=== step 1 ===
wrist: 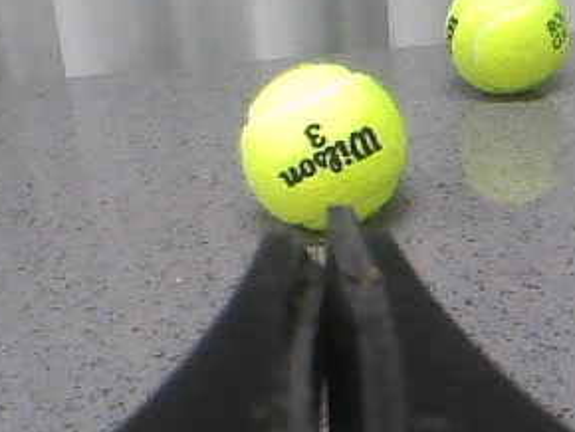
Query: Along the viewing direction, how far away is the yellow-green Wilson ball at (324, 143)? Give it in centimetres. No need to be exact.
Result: 37
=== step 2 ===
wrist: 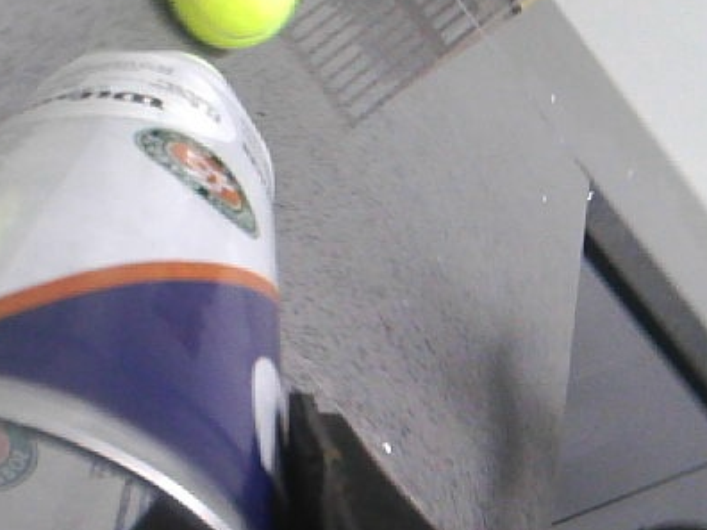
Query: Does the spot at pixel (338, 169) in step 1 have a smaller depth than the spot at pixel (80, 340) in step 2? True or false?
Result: false
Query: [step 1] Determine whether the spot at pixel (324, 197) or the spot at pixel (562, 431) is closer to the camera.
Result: spot at pixel (562, 431)
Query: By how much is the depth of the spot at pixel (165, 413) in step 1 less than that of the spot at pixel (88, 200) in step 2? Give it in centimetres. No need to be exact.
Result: 4
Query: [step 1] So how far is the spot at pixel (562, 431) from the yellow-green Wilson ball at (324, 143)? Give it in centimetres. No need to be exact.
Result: 30
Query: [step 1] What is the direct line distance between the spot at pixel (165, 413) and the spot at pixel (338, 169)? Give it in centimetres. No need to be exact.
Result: 29
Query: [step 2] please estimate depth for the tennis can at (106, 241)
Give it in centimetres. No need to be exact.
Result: 11
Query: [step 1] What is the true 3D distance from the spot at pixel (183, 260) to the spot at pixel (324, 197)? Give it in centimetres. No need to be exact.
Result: 6
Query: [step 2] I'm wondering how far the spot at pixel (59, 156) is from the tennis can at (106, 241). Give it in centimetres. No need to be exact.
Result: 3
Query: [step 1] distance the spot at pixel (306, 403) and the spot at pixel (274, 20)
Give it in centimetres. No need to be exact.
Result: 58
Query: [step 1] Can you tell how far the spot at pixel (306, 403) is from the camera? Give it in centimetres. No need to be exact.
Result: 9
